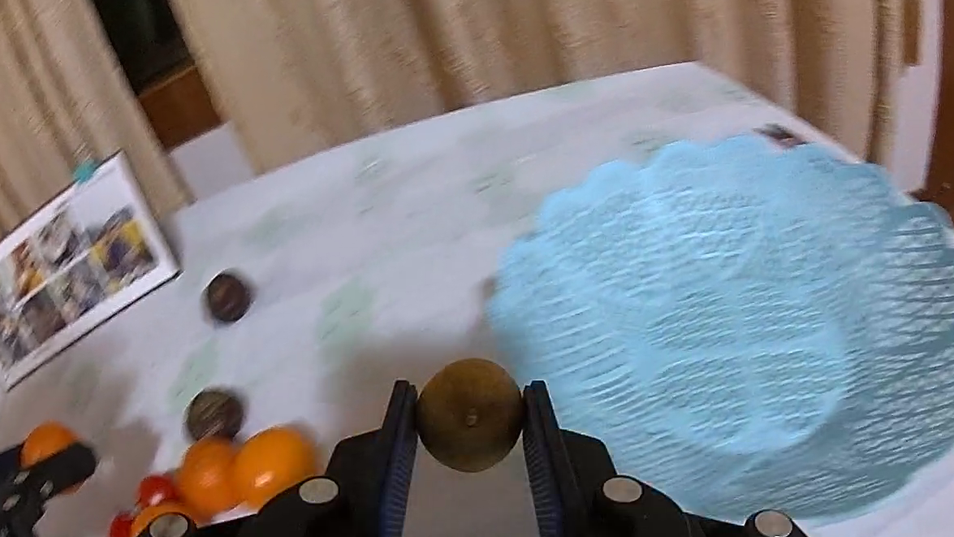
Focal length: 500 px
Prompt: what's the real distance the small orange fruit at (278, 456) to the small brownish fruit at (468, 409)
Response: 13.1 cm

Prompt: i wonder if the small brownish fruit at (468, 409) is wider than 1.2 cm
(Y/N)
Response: Y

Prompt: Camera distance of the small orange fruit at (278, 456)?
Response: 19.7 cm

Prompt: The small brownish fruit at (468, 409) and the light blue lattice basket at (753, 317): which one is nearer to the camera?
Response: the small brownish fruit

